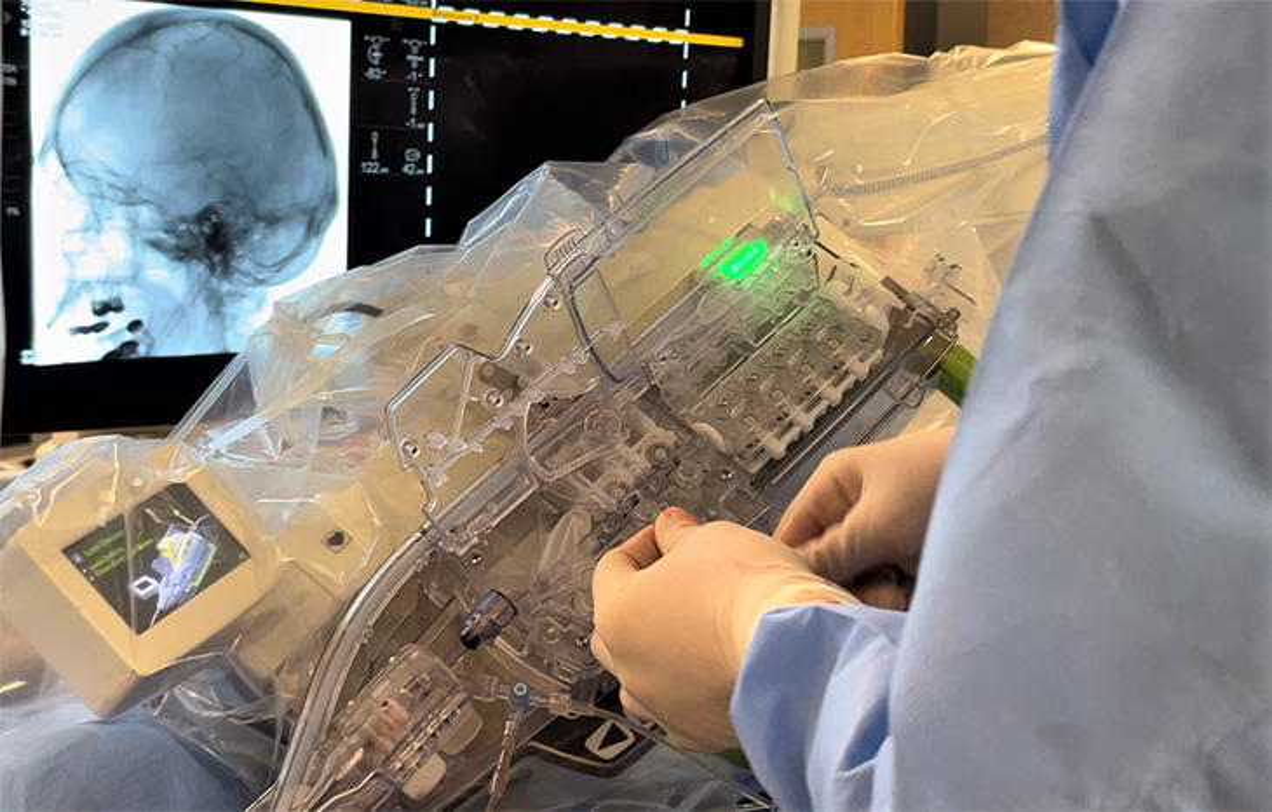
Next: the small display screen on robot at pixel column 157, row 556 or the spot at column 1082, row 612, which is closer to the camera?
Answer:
the spot at column 1082, row 612
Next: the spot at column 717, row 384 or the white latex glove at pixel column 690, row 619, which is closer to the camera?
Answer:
the white latex glove at pixel column 690, row 619
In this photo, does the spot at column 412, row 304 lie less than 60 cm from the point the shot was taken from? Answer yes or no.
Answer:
no
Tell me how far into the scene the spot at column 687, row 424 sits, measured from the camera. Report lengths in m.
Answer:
0.821 m
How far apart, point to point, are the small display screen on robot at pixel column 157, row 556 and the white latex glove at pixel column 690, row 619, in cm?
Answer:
29.4 cm
